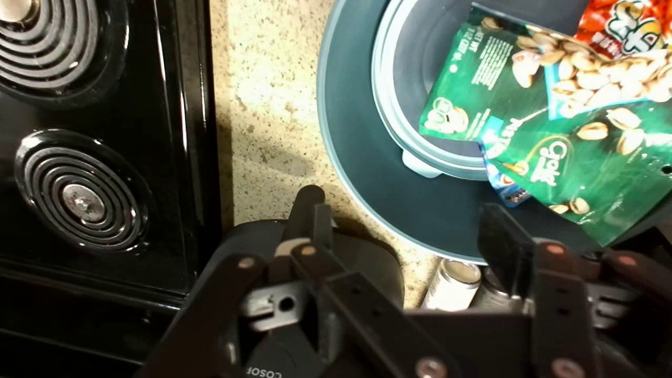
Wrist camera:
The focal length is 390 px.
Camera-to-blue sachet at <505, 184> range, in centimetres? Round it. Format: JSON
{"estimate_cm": 37}
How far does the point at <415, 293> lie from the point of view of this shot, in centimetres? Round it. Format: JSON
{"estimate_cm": 54}
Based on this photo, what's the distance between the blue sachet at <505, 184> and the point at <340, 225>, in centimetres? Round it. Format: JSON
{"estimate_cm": 21}
